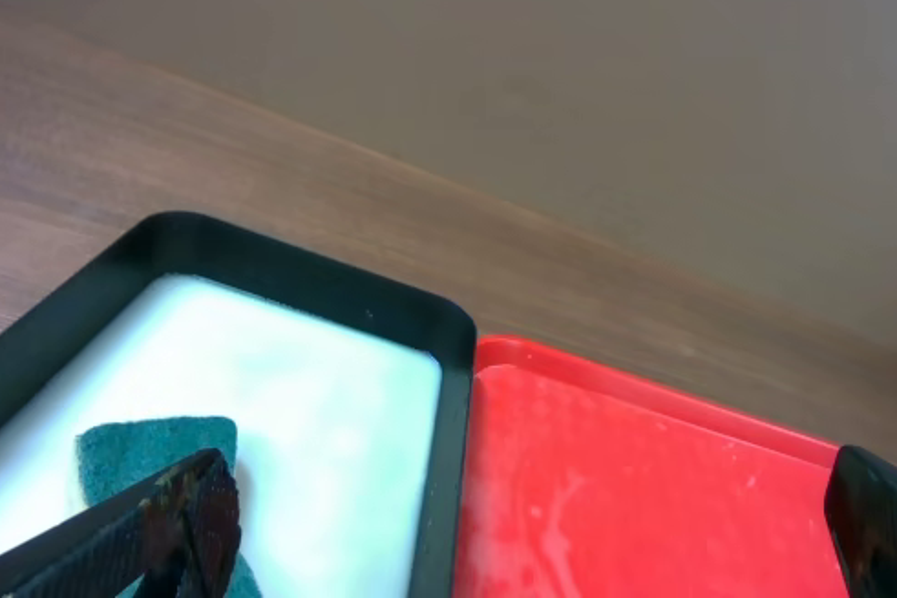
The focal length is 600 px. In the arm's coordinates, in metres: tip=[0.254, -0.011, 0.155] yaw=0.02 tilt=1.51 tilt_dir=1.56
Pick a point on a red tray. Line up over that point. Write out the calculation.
Red tray: at (643, 494)
Where the gripper would land: below the picture
Gap right in the picture ≈ 0.147 m
Gap up in the picture ≈ 0.172 m
Picture right, in the arm's axes = (cos(yaw), sin(yaw)) = (cos(0.02), sin(0.02)) = (1.000, 0.020)
Picture up, in the arm's axes = (-sin(yaw), cos(yaw)) = (-0.020, 1.000)
Move = gap right × picture right + gap up × picture up = 0.147 × (1.000, 0.020) + 0.172 × (-0.020, 1.000) = (0.144, 0.175) m
Goal = tip + move = (0.254, -0.011) + (0.144, 0.175) = (0.398, 0.164) m
Length of the move = √(0.144² + 0.175²) = 0.227 m
Lined up before moving (within 0.02 m)? 0.227 ≥ 0.02, so no
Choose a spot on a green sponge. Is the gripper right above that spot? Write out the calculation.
Green sponge: at (126, 450)
Where the gripper would land: below the picture
Gap right in the picture ≈ -0.101 m
Gap up in the picture ≈ 0.089 m
Picture right, in the arm's axes = (cos(yaw), sin(yaw)) = (cos(0.02), sin(0.02)) = (1.000, 0.020)
Picture up, in the arm's axes = (-sin(yaw), cos(yaw)) = (-0.020, 1.000)
Move = gap right × picture right + gap up × picture up = -0.101 × (1.000, 0.020) + 0.089 × (-0.020, 1.000) = (-0.103, 0.087) m
Goal = tip + move = (0.254, -0.011) + (-0.103, 0.087) = (0.151, 0.076) m
Length of the move = √((-0.103)² + 0.087²) = 0.135 m
Lined up (within 0.02 m)? 0.135 ≥ 0.02, so no
